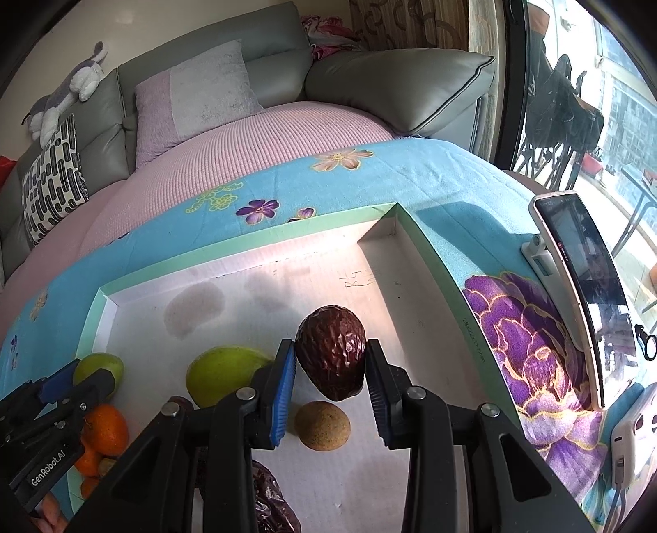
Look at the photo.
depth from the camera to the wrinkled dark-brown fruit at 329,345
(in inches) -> It's about 4.1 inches away.
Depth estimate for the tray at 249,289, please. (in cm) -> The tray at 249,289 sits about 18.2 centimeters away.
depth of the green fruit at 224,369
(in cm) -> Estimated at 10.7 centimeters.
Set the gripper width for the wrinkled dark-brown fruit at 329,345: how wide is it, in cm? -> Approximately 3.1 centimeters.
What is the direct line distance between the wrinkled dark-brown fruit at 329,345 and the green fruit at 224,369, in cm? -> approx 5.1 centimeters
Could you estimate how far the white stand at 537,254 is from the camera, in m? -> It's 0.161 meters away.
